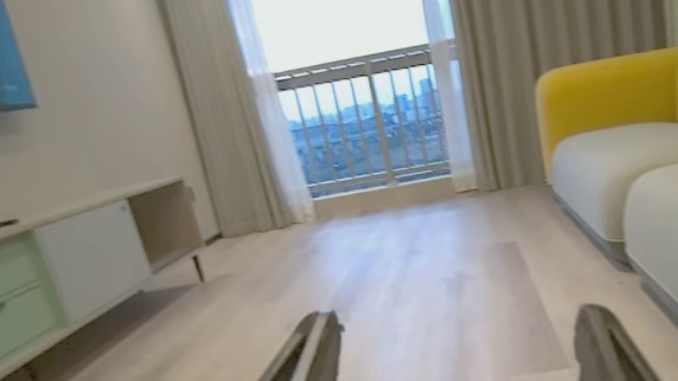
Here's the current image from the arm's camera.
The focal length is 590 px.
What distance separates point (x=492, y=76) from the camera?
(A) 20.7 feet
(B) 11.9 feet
(B) 11.9 feet
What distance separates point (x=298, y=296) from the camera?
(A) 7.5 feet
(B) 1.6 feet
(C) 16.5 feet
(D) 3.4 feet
(A) 7.5 feet
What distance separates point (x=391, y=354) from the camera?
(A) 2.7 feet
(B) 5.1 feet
(B) 5.1 feet
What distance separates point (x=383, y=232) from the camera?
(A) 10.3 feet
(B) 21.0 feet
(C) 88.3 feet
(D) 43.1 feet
(A) 10.3 feet
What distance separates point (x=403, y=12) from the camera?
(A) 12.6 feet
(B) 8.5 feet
(A) 12.6 feet
